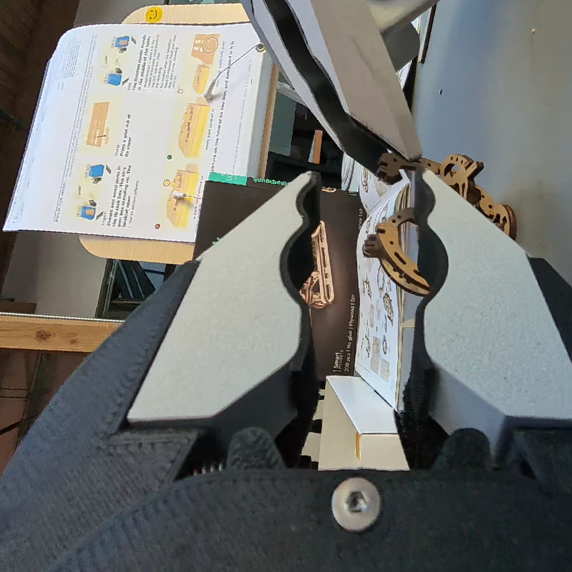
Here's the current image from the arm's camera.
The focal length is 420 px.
Estimate the real-world distance between the point at (79, 65) and the point at (116, 109). Answer in m. A rough figure will do.
0.09
Measure the straight-line distance from the point at (384, 370) to the point at (334, 230). Answer in m. A rough figure will do.
0.18
Which one's nearer, the point at (334, 230) or the point at (116, 109)?
point at (334, 230)
What is the distance between the point at (179, 385) and the point at (293, 77), measured point to point? Answer in m. A rough figure will do.
0.14
The point at (384, 370) and the point at (293, 77): which of them is farther from the lens?
point at (384, 370)
